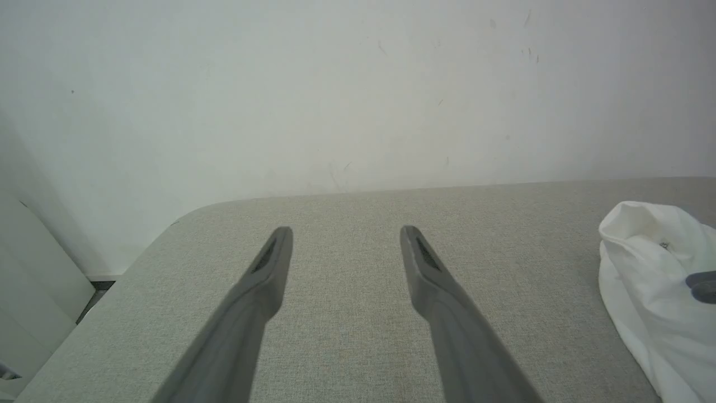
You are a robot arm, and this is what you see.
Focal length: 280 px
Q1. Work out how far the spot at pixel [431, 389] is from the camera's viewpoint. Measure in cm. Round it.
A1. 21 cm

Q2. What's the camera's distance to the spot at pixel [297, 183] in cm? Round it.
A2. 66 cm

Q3. Is the spot at pixel [430, 375] farther from the camera than the spot at pixel [123, 84]? Write 1 for yes and 0 for no.
A3. 0

Q4. Determine whether the spot at pixel [192, 241] or the spot at pixel [524, 41] is closer to the camera.
A4. the spot at pixel [192, 241]

Q5. Estimate depth: the spot at pixel [119, 153]. Measure in cm. Round it.
A5. 62 cm

Q6. Not the pixel distance, the real one: how far is the spot at pixel [524, 41] from the spot at pixel [192, 241] in cm? Round it.
A6. 68 cm

Q7. Using depth, how far is the spot at pixel [297, 183] from the spot at pixel [123, 84] in cm? Round it.
A7. 41 cm

Q8. How far off is the spot at pixel [431, 389] from the spot at pixel [430, 375] in cm? Round it.
A8. 1 cm

